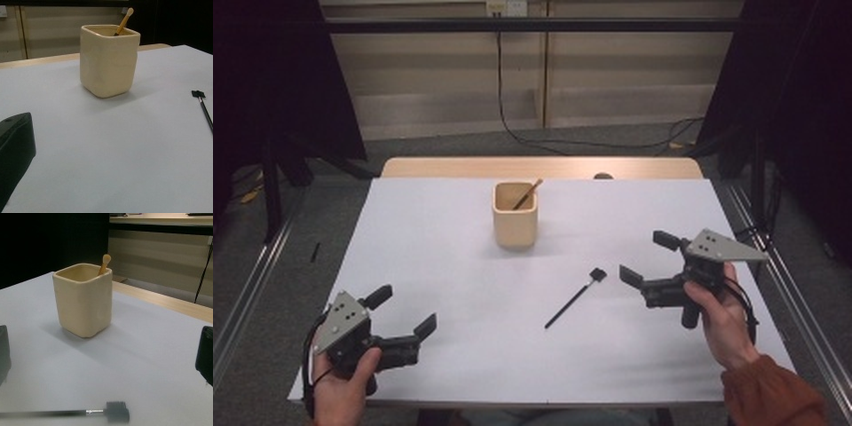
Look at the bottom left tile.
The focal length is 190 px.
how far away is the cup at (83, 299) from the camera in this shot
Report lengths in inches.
It's 11.9 in away.

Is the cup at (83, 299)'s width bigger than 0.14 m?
No.

